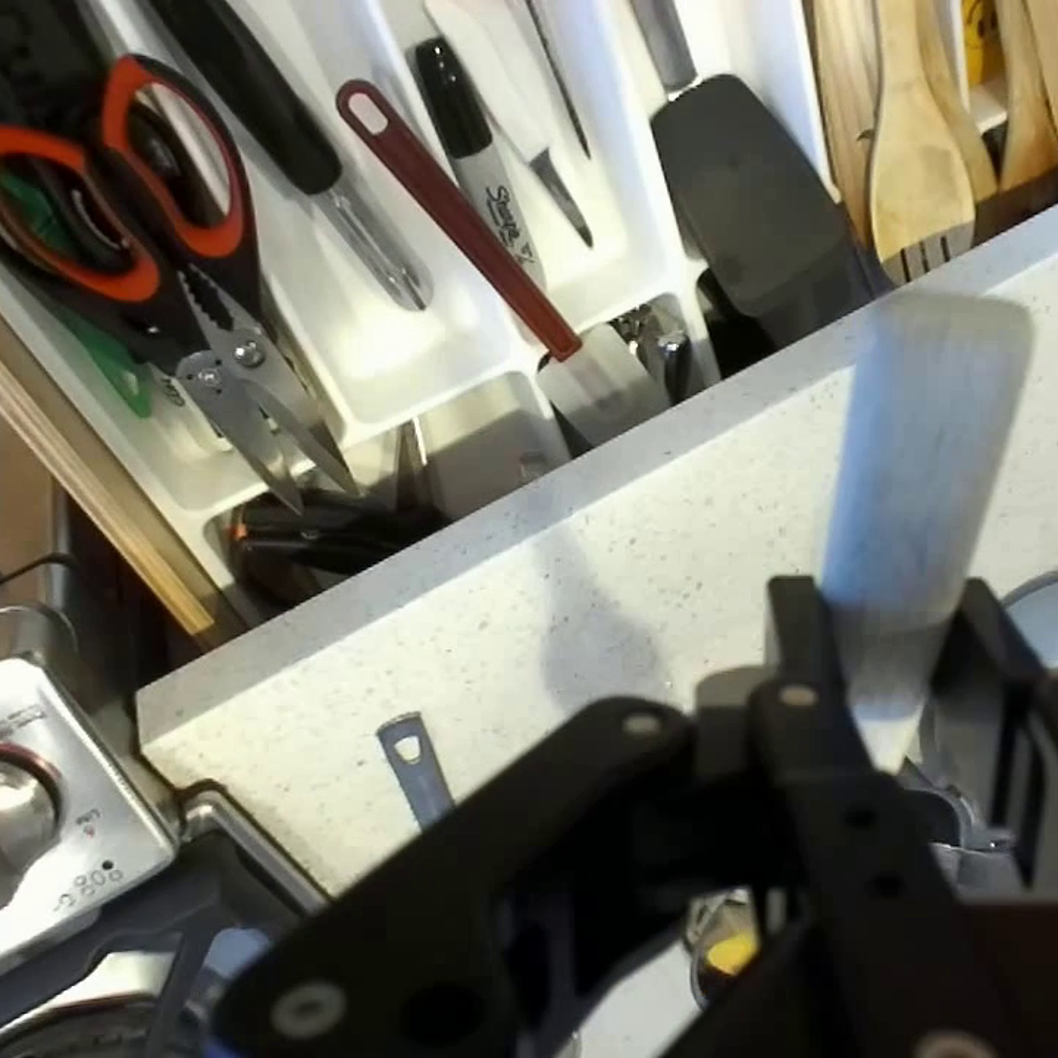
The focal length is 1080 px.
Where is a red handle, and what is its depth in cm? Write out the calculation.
Pixel: (365, 108)
Edges: (344, 85), (576, 348)
Apparent size = sqrt((576 - 344)^2 + (348 - 85)^2) = 351 px
Physical size ≈ 16.2 cm
Depth = focal length * physical size / apparent size = 1080 * 16.2 / 351 = 49.8 cm
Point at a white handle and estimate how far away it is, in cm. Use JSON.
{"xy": [495, 63], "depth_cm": 50.3}
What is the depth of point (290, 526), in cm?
53.1
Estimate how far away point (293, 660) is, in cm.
45.5
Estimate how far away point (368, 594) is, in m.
0.471
